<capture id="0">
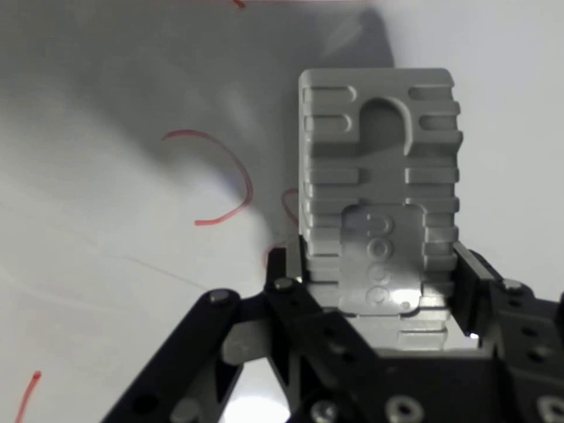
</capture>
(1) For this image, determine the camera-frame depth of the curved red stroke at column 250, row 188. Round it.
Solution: roughly 7 inches
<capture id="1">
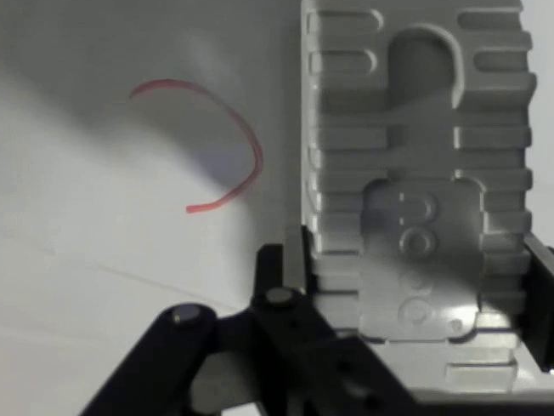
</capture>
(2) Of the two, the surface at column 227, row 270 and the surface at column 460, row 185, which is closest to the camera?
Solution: the surface at column 460, row 185
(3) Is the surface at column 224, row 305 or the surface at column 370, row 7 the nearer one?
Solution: the surface at column 370, row 7
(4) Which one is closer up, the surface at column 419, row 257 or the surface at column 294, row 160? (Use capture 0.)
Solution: the surface at column 419, row 257
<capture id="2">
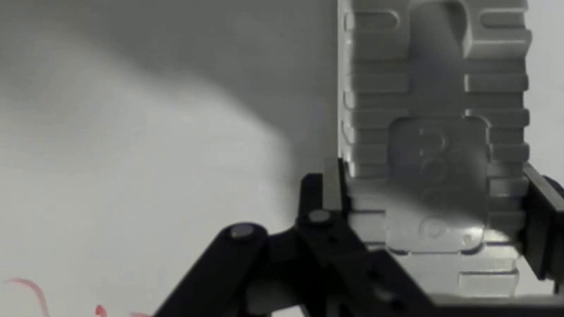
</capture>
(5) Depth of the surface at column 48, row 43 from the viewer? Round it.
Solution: roughly 8 inches
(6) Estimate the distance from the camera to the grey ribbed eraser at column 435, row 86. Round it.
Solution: roughly 5 inches
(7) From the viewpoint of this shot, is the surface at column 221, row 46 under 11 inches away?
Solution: yes
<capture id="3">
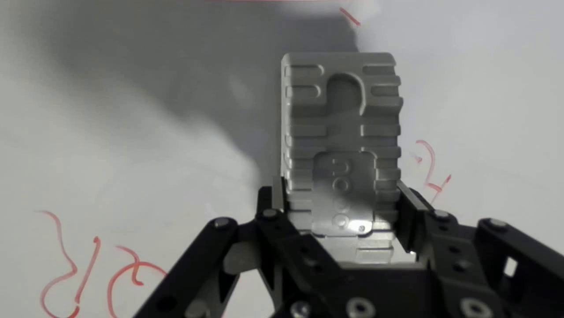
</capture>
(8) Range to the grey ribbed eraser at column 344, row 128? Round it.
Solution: roughly 6 inches
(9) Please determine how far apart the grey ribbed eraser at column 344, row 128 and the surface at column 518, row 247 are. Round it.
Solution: roughly 3 inches
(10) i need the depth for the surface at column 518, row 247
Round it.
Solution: roughly 4 inches
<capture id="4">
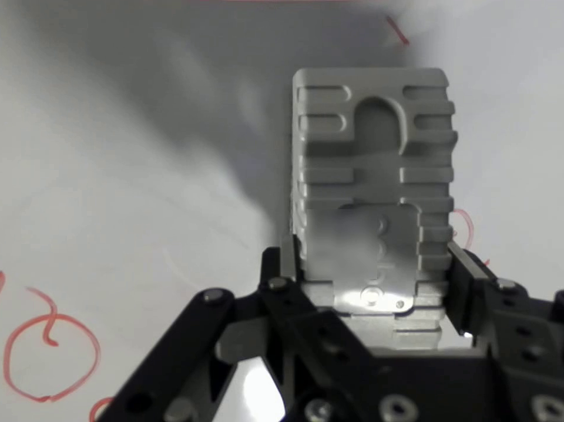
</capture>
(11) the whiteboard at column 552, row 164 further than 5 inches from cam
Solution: yes
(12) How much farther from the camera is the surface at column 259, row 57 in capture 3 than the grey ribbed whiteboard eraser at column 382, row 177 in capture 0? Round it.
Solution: 2 inches
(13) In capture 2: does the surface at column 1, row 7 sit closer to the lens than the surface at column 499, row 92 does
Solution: no
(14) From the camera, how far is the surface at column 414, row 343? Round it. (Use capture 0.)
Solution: roughly 6 inches
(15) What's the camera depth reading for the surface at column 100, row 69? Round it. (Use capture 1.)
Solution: roughly 7 inches
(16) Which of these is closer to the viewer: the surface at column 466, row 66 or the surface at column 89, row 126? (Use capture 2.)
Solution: the surface at column 466, row 66
